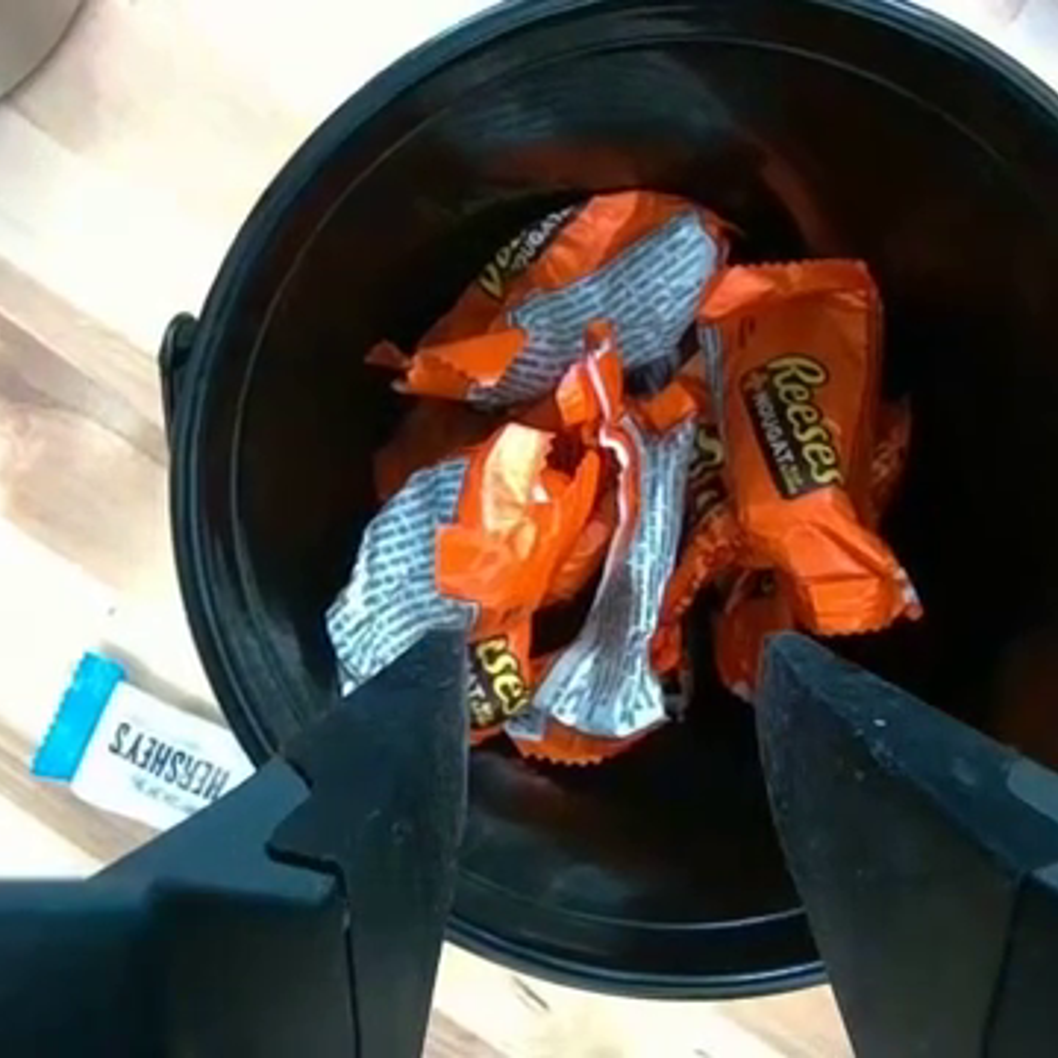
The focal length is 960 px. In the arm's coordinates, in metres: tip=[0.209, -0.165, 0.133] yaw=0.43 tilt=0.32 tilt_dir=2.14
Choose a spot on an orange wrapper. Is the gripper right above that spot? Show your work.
Orange wrapper: at (792, 312)
Spot straight below the gripper: (621, 601)
Gap right in the picture: about 0.035 m
Gap up in the picture: about 0.058 m
Picture right, in the arm's axes = (cos(yaw), sin(yaw)) = (cos(0.43), sin(0.43)) = (0.909, 0.417)
Picture up, in the arm's axes = (-sin(yaw), cos(yaw)) = (-0.417, 0.909)
Move = gap right * picture right + gap up * picture up = 0.035 * (0.909, 0.417) + 0.058 * (-0.417, 0.909) = (0.008, 0.067) m
Target = tip + move = (0.209, -0.165) + (0.008, 0.067) = (0.217, -0.098) m
Distance to move = sqrt(0.008^2 + 0.067^2) = 0.067 m
Lined up (within 0.02 m)? 0.067 >= 0.02, so no
